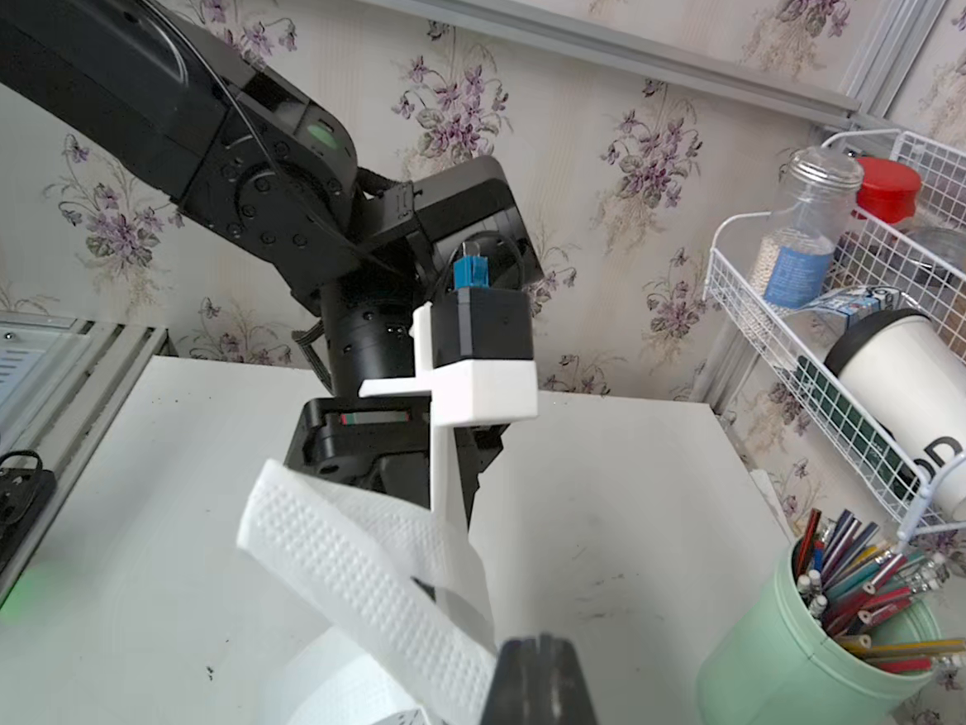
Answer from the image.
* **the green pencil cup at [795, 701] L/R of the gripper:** right
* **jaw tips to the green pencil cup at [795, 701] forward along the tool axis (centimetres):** 17.4
